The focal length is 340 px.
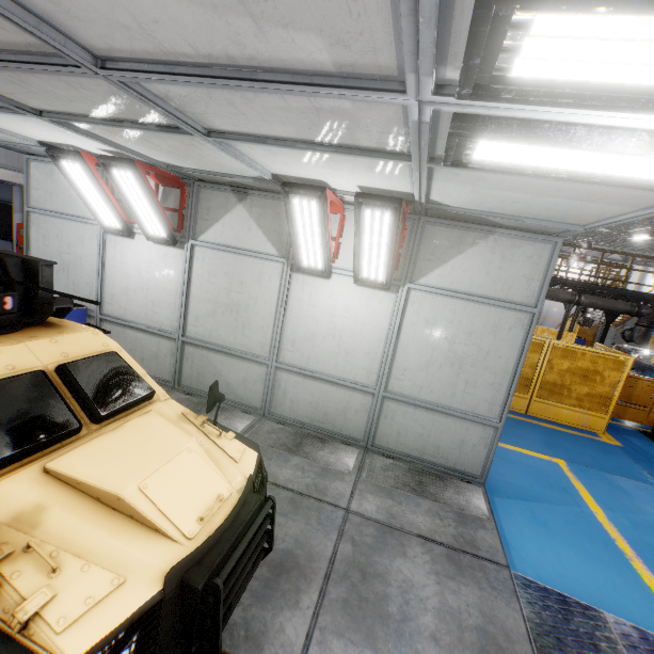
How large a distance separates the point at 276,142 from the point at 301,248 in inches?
96.0

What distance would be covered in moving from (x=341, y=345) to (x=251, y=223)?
8.72 feet

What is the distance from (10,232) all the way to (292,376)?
81.8 feet

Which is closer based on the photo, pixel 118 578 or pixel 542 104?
pixel 542 104

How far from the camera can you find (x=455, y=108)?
5.67 feet

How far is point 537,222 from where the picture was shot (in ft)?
13.7

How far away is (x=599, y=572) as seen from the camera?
14.7ft

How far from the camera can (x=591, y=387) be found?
9.26 m

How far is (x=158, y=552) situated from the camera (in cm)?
203

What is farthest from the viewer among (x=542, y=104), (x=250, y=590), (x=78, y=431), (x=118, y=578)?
(x=250, y=590)

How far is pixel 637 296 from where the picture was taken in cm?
1321

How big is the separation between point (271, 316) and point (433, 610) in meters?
4.60

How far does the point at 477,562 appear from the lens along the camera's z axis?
4001mm

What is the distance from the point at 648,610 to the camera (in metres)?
4.03

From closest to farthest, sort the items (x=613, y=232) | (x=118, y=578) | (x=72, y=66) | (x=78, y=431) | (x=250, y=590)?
(x=118, y=578) → (x=72, y=66) → (x=78, y=431) → (x=250, y=590) → (x=613, y=232)

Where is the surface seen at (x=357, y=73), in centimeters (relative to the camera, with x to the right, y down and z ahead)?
(15, -125, 168)

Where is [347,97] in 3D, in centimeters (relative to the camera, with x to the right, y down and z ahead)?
(11, -123, 184)

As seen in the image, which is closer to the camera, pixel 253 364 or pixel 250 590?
pixel 250 590

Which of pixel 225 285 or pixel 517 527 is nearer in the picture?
pixel 517 527

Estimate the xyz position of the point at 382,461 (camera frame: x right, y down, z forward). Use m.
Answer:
(0.93, 2.25, 5.71)

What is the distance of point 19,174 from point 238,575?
16.1 meters

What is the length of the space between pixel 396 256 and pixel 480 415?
2.89 meters

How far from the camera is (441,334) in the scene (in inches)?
215
